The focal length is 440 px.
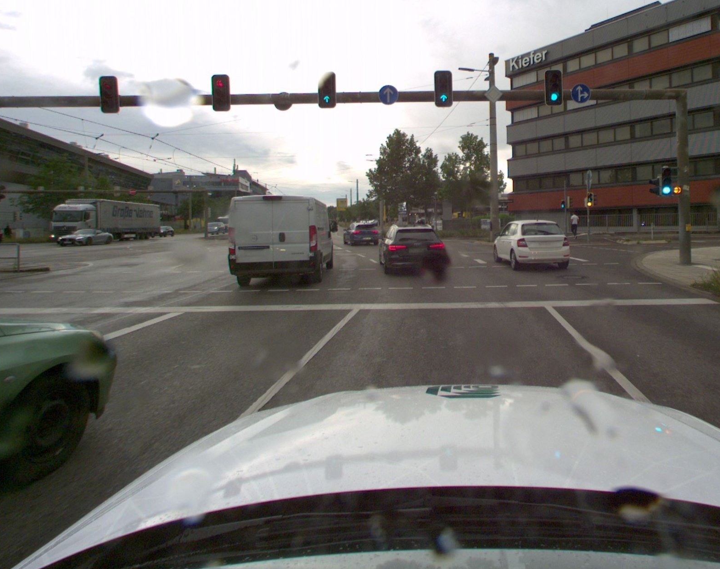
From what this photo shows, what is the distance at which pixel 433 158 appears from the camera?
43918mm

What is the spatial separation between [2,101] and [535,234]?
16.1m

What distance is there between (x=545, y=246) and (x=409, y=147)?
34.2 meters

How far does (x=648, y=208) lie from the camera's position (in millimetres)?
36055

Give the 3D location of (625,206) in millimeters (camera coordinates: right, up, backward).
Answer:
(24668, 6836, -36855)

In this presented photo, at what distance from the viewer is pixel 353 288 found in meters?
10.5

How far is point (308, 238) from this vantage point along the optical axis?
1084 centimetres

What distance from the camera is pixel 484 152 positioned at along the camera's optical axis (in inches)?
1424

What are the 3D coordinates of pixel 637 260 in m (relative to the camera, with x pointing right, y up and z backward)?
(9.08, 0.65, -13.13)

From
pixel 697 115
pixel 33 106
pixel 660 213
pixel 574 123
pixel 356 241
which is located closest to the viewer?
pixel 33 106

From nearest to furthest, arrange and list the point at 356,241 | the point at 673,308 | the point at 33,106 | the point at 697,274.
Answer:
the point at 673,308 < the point at 697,274 < the point at 33,106 < the point at 356,241

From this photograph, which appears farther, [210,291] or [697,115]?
[697,115]

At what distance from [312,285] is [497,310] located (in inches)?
207

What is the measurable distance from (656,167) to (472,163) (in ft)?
70.7

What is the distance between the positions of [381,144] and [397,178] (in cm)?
582

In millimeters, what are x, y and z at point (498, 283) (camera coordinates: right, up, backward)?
(3224, -17, -9990)

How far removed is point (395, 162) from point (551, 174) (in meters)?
16.9

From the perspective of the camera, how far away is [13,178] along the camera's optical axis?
3110 inches

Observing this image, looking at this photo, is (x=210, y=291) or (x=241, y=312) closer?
(x=241, y=312)

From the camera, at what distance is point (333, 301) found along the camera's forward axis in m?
8.92

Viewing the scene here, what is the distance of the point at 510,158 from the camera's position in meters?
48.0

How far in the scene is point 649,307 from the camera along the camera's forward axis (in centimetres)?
658

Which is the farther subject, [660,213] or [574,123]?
[574,123]
